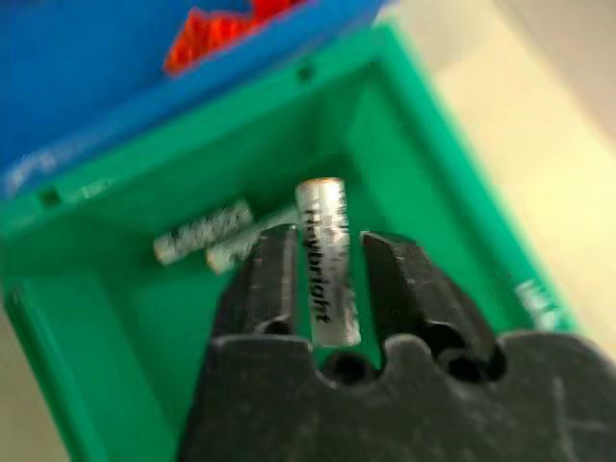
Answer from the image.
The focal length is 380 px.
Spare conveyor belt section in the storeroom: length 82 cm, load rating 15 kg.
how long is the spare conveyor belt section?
The spare conveyor belt section is 82 cm long.
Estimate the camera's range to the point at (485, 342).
It's 7.0cm away.
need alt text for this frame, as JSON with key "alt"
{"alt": "Black robot gripper with a silvery cylinder above a green bin, next to a blue container"}
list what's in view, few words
Black gripper, silvery cylinders, green bin, blue container, red items, pale surface
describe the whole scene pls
A black gripper reaches over a green bin, with a silvery cylinder with dark lettering at its fingers. Two more pale cylinders lie in the bin. A blue container with something red in it sits alongside, and the surface around them is pale.
